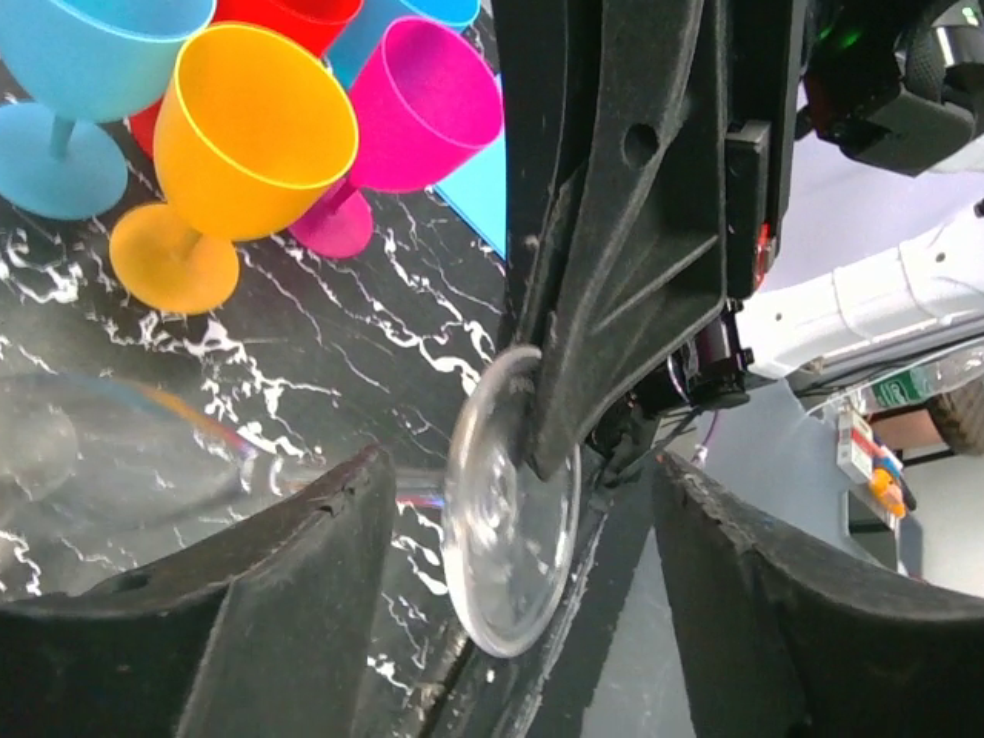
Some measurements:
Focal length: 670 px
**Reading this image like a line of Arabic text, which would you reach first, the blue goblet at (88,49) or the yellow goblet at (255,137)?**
the yellow goblet

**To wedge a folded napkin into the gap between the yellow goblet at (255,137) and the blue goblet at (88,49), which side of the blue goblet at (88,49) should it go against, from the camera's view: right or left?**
right

